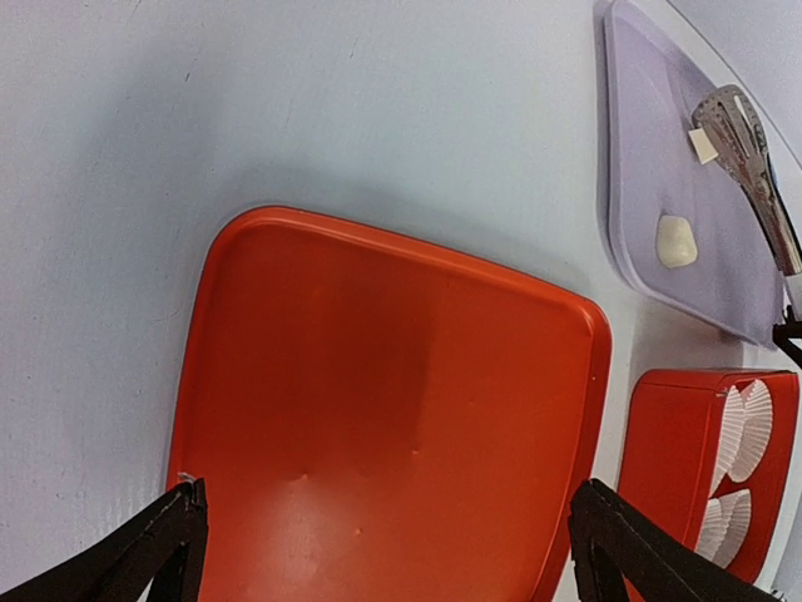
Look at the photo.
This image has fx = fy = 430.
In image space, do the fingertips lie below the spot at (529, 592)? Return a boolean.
False.
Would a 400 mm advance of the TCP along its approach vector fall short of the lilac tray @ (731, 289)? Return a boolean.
false
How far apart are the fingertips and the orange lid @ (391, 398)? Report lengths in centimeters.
It's 6.5 cm.
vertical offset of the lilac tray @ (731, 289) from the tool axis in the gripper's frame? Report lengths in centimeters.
The gripper should go 2.3 cm down.
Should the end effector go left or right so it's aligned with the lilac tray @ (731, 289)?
For the lilac tray @ (731, 289), it's right.
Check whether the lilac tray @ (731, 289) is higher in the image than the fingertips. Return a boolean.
True.
